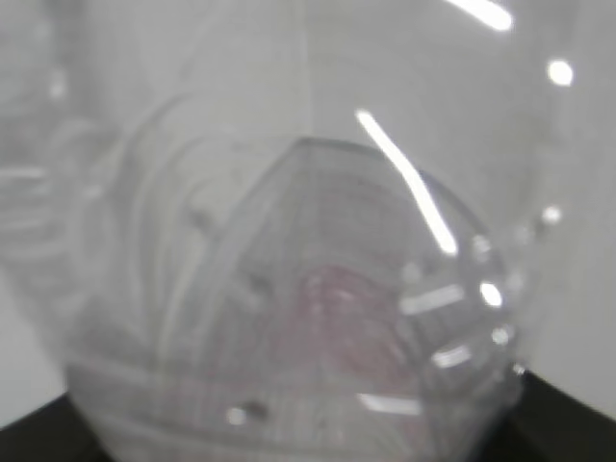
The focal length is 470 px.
Prompt: How far do you reckon point (21,408) is from point (7,379) in cm? Roughly is fine.
Response: 3 cm

Prompt: Point (7,379) closer than 60 cm to the lens? Return a boolean.
Response: true

Prompt: Could you estimate how far point (21,408) is from the camera in cm? Roughly is fine.
Response: 33 cm

